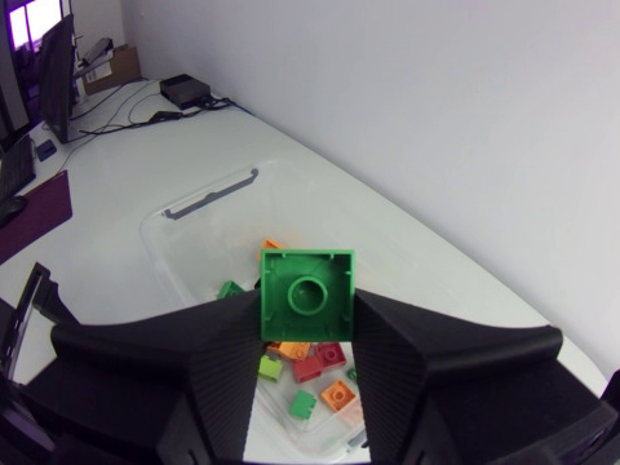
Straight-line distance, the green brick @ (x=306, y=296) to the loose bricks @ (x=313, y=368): 26 centimeters.
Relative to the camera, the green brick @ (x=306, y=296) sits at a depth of 10 centimeters.
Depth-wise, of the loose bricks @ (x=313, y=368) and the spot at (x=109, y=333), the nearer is the spot at (x=109, y=333).
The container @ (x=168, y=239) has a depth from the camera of 30 centimeters.
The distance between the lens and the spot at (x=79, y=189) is 56 centimeters.
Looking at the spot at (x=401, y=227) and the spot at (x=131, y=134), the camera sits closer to the spot at (x=401, y=227).
